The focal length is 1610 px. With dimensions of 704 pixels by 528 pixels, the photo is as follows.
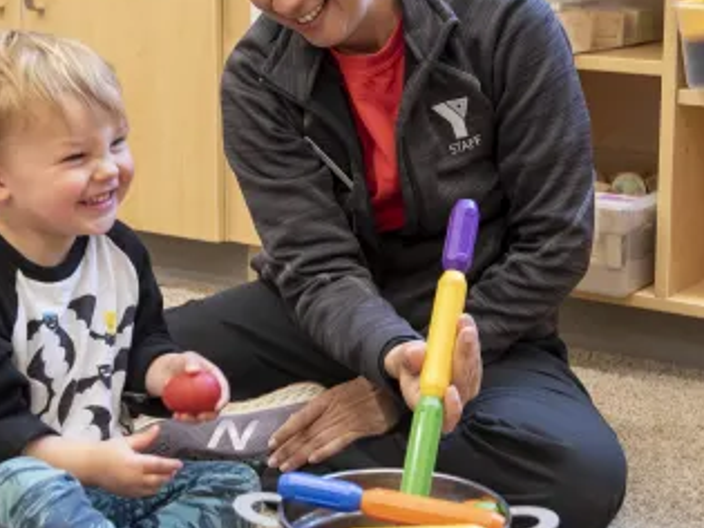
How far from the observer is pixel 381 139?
1.94 meters

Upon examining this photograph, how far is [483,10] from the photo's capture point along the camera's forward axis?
74.2 inches

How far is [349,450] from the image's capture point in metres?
1.87

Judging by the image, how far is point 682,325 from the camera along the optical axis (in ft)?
8.43

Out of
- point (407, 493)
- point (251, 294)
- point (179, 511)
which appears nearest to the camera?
point (407, 493)

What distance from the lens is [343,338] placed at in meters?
1.78

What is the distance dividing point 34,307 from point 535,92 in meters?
0.62

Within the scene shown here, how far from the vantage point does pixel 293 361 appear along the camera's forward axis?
2.05 metres

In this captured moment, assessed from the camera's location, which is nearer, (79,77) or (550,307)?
(79,77)

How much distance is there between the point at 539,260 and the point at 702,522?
0.37m

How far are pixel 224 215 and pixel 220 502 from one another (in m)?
1.12

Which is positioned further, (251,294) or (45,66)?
(251,294)

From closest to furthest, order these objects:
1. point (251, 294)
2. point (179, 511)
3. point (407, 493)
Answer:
point (407, 493), point (179, 511), point (251, 294)

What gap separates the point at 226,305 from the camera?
2.11 m

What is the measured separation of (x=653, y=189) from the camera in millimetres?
2547

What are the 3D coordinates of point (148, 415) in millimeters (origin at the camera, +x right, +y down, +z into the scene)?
(-237, 176, 1886)

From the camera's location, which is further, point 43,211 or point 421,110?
point 421,110

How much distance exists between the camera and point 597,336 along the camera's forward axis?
2.65 metres

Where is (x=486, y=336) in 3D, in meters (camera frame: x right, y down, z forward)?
(0.15, 0.08, 1.87)

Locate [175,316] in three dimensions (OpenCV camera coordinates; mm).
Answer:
(-234, 69, 2135)

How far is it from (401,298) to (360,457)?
21cm

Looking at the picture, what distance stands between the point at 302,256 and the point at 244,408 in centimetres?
26

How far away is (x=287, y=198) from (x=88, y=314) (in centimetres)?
33
